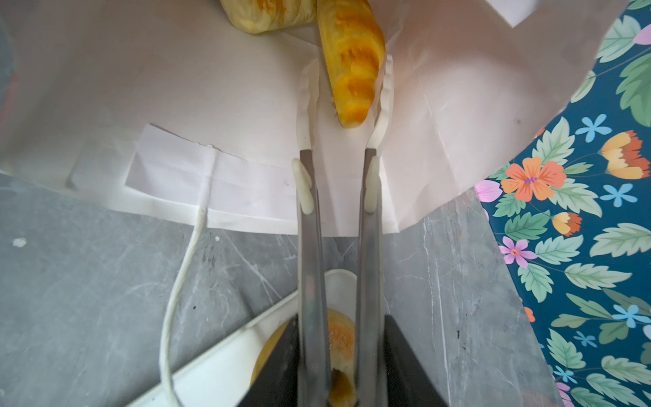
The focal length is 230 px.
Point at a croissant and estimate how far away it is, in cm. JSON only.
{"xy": [351, 33], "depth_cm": 16.7}
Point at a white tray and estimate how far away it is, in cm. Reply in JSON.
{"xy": [211, 382], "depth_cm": 15.1}
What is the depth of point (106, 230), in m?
0.14
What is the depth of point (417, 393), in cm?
5.9
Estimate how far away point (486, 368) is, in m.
0.32
